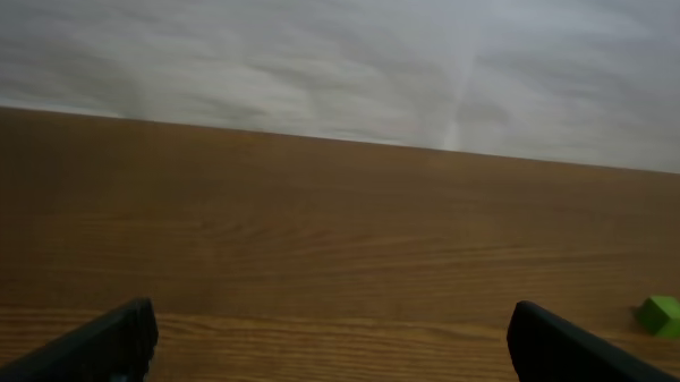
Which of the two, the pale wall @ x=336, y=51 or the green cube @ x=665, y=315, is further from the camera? the pale wall
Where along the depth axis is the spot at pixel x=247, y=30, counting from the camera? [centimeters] roughly 54.4cm
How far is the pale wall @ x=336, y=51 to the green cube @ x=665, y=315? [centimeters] roughly 50.7cm
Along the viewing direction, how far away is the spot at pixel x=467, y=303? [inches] roughly 13.9in
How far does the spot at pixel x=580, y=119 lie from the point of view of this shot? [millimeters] roughly 666mm
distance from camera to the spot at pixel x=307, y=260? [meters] roughly 0.372m
